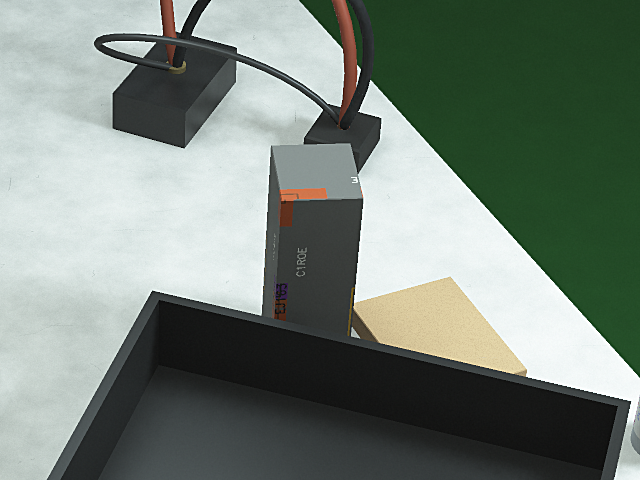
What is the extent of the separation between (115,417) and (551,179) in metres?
1.767

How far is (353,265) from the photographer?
1.558 metres

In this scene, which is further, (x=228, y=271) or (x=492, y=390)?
(x=228, y=271)

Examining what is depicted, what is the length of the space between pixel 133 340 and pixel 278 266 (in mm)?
131

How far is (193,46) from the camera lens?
71.29 inches

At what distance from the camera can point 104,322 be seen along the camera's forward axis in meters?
1.664

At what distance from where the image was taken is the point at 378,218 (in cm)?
180.4

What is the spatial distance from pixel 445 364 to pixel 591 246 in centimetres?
155.4

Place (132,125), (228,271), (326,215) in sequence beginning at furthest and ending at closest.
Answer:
(132,125) > (228,271) > (326,215)

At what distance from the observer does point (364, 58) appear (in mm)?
1747

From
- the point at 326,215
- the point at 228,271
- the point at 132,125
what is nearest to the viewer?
the point at 326,215

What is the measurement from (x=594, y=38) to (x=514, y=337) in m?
1.943

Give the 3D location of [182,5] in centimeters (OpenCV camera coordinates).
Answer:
(-14.9, -25.4, 207.8)

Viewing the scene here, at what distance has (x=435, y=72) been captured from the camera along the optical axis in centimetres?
341.9

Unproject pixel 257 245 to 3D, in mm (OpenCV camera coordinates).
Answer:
(-57, 5, 1761)

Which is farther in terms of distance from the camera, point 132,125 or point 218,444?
point 132,125

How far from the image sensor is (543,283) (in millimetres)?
1743

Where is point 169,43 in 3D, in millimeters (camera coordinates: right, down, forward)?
(-142, -185, 1808)

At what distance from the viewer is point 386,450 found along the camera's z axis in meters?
1.558

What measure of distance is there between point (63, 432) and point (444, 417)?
0.310m

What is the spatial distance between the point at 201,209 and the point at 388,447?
13.81 inches

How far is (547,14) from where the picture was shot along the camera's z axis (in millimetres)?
3597

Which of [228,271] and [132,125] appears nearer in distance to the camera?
[228,271]
